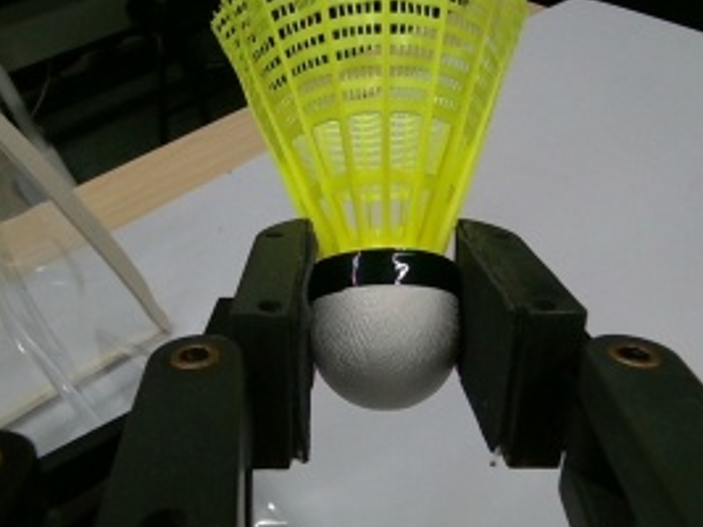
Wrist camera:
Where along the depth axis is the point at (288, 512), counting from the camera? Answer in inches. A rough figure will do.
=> about 9 in
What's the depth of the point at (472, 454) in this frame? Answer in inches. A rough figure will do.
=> about 10 in
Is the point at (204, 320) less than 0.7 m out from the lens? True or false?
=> true
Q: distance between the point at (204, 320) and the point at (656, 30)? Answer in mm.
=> about 458 mm
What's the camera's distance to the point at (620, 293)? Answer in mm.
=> about 306 mm
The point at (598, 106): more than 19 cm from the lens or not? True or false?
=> true
